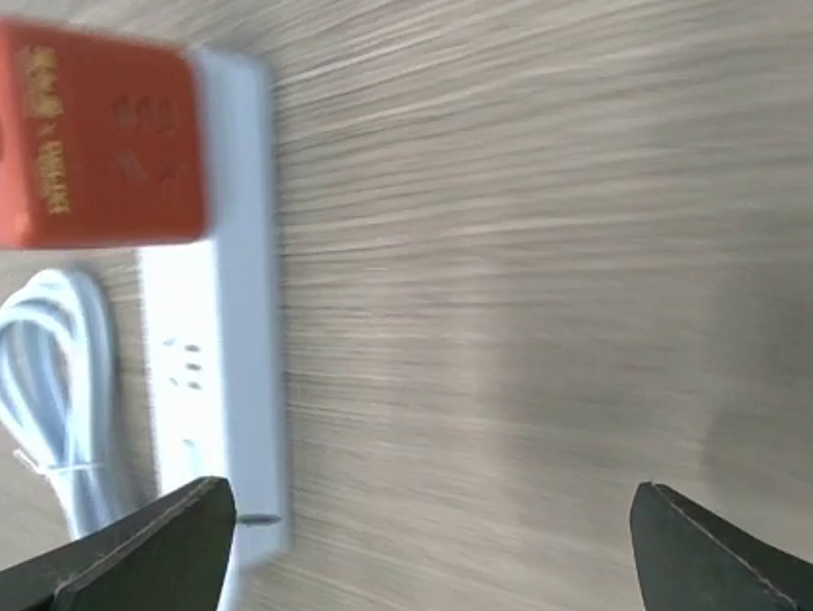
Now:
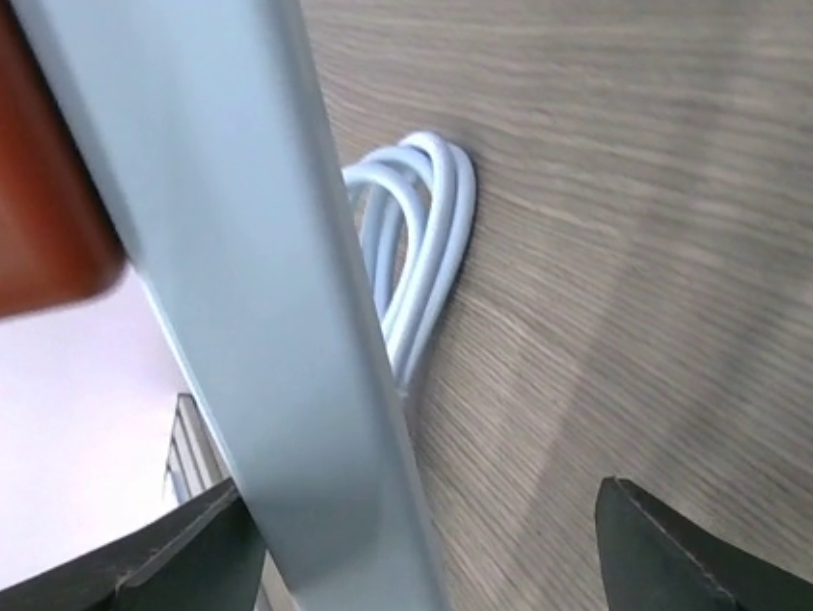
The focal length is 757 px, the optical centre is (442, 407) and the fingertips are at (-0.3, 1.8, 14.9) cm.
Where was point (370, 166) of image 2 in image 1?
[11, 310]
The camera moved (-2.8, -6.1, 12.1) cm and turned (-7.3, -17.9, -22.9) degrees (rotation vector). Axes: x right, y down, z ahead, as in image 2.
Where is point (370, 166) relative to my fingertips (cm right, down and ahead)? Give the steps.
In image 1: (11, 310)
Lens distortion: too large to triangulate
Estimated depth ≈ 29.9 cm
Right of the camera = (x - centre x) · depth / focal length = (370 - 442) · 29.9 / 757 = -2.8 cm
Down from the camera = (y - centre y) · depth / focal length = (166 - 407) · 29.9 / 757 = -9.5 cm
Offset = (right, down, depth) - fingertips = (-2.8, -9.5, 29.9) - (-0.3, 1.8, 14.9) = (-2.5, -11.3, 15.0) cm
If I closed now, would that point be between the fingertips? no
